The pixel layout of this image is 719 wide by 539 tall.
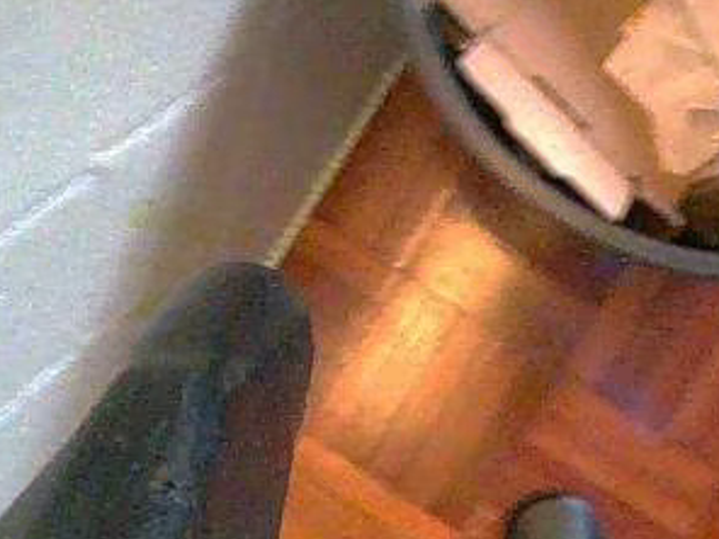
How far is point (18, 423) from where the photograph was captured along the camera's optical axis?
0.45 m

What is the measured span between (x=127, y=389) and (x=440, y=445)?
1.883 ft

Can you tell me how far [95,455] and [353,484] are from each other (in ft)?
1.92

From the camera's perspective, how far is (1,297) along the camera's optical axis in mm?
372

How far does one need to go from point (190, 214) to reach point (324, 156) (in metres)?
0.16

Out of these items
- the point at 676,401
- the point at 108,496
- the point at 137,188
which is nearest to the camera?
the point at 108,496

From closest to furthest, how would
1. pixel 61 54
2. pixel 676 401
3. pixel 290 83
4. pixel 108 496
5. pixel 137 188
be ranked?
1. pixel 108 496
2. pixel 61 54
3. pixel 137 188
4. pixel 290 83
5. pixel 676 401

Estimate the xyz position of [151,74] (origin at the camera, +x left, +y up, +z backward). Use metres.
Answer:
(0.075, 0.071, -0.370)

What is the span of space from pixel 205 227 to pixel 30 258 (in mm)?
132

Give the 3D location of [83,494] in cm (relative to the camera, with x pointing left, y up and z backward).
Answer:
(1.8, -1.4, -6.6)

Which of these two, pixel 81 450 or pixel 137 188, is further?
pixel 137 188

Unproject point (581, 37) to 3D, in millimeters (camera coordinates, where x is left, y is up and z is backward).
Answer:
(-111, 116, -485)

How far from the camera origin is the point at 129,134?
0.38 m

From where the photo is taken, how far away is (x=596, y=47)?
1.598 ft

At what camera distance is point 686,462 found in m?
0.61

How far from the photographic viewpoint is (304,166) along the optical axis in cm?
59.3

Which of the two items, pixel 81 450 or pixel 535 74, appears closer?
pixel 81 450

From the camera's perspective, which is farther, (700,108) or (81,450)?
(700,108)

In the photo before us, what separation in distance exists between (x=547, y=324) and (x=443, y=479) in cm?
12.0

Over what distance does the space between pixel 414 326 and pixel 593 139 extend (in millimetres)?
213

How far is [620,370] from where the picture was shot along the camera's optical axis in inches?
24.26

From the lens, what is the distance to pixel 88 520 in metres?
0.06

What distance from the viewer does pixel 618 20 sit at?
49.5 cm
